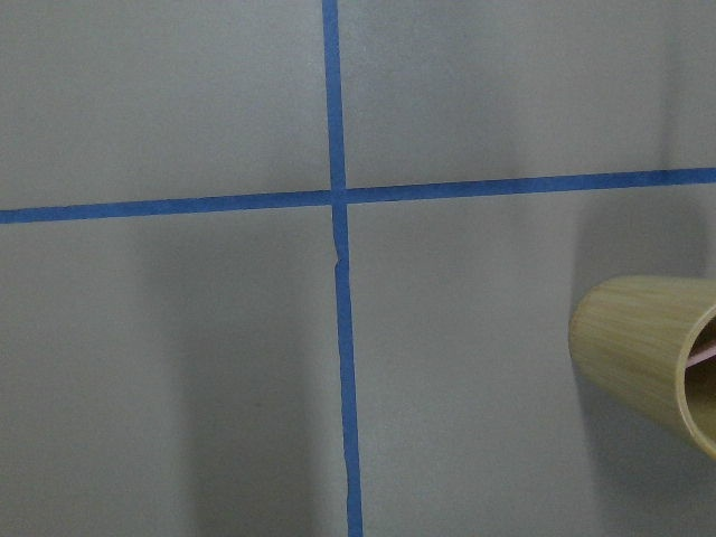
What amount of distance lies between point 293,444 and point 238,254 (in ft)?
0.444

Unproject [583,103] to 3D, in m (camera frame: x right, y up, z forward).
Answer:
(0.147, 0.107, 0.339)

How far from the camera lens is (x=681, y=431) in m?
0.228

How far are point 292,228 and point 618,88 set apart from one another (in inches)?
9.18

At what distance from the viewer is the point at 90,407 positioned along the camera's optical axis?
1.177 feet

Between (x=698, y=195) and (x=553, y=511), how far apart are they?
232 millimetres

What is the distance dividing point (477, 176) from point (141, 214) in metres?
0.228

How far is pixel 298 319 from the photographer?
351 millimetres

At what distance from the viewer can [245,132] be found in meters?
0.348

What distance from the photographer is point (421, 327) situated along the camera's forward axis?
34.8 cm

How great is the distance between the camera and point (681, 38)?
1.099ft

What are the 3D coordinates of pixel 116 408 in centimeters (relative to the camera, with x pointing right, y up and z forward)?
(-16.8, -9.9, 35.8)

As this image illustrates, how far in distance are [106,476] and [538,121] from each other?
0.381 m

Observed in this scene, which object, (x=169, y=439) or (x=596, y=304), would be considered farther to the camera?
(x=169, y=439)

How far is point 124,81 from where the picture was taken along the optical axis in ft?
1.149

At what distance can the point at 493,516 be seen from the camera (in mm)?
351

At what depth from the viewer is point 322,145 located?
1.138ft

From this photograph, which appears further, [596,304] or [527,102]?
[527,102]

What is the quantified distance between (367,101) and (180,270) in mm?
170

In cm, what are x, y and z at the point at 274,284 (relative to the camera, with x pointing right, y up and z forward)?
(-5.8, -1.2, 35.1)
